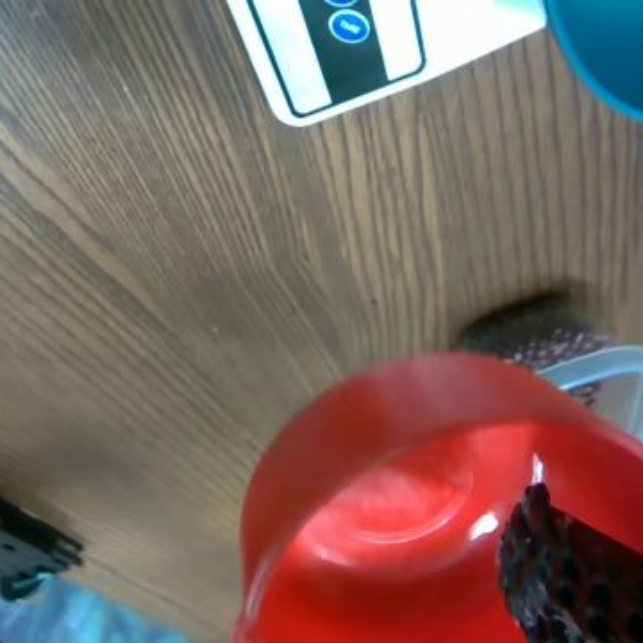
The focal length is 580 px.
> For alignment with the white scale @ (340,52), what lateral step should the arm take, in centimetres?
4.0 cm to the right
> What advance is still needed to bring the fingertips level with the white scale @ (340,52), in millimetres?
175 mm
